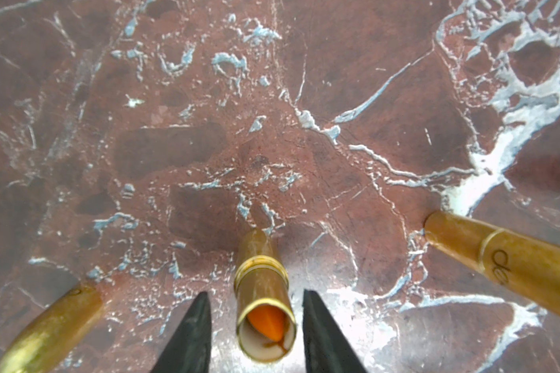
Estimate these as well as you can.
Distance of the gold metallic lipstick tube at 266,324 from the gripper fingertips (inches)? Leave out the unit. 0.9
